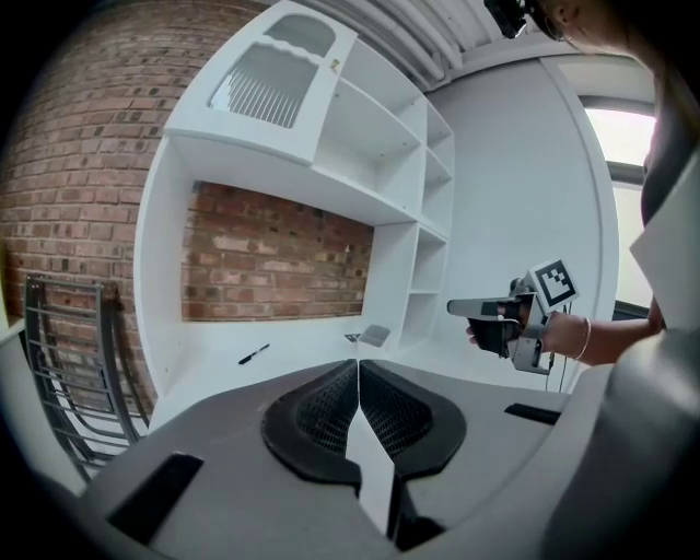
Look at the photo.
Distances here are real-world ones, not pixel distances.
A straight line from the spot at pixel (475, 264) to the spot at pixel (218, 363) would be 1046 mm long.
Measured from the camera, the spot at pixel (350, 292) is 825 mm away.
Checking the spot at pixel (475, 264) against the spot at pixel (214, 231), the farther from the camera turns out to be the spot at pixel (475, 264).
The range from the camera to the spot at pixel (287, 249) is 602 mm.
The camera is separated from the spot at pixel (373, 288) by 711 mm.
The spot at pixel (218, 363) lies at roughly 352 mm from the camera.
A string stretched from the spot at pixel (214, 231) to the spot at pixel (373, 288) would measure 636 mm.
